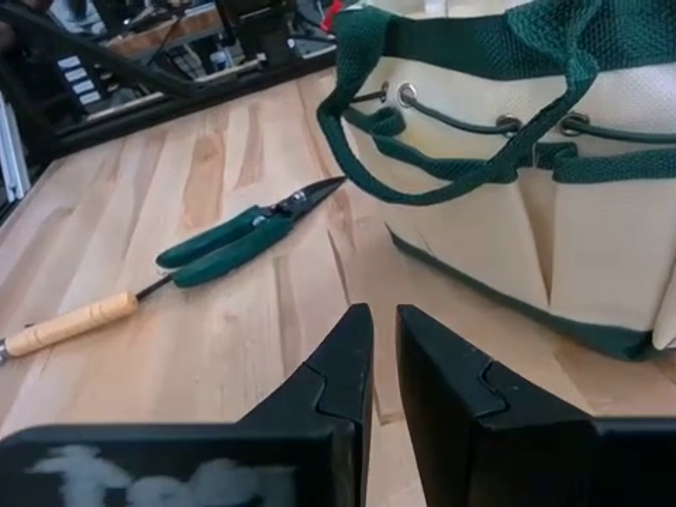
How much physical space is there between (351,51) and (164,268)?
0.23 metres

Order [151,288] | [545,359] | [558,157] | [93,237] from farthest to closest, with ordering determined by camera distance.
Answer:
[93,237]
[151,288]
[545,359]
[558,157]

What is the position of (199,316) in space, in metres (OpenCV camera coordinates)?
(-0.093, 0.042, 0.312)

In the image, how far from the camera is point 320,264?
31.9 cm

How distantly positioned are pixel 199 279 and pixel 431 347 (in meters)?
0.28

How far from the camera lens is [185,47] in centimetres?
160.6

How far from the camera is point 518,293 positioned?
22.5cm

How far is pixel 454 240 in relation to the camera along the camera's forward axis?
24.2cm

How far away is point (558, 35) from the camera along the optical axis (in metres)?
0.14

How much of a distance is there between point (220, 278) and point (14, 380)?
5.92 inches

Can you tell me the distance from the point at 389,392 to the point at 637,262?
0.407ft

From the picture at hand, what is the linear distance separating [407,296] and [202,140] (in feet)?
1.30

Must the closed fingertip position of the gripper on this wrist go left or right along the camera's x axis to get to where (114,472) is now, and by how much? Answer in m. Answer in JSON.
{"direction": "left", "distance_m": 0.031}

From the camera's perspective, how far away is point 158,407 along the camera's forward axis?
0.854 feet

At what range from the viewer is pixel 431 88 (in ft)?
0.61

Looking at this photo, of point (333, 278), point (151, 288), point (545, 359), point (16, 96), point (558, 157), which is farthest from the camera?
point (16, 96)

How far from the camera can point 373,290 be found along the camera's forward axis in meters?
0.28

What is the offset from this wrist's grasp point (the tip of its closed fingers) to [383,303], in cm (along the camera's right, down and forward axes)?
(1.4, 1.2, 16.6)

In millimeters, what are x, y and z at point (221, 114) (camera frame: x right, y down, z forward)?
(-157, -188, 625)

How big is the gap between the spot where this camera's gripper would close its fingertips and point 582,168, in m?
0.10

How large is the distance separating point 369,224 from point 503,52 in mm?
193

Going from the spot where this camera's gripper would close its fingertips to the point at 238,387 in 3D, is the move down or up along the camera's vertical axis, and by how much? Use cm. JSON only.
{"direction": "down", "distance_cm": 5.7}

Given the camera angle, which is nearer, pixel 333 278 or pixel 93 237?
pixel 333 278

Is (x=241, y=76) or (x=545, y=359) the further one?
(x=241, y=76)

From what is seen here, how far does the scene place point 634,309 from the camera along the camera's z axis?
7.26 inches

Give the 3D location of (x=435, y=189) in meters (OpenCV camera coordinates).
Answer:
(0.041, -0.027, 0.193)

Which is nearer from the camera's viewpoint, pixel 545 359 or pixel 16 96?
pixel 545 359
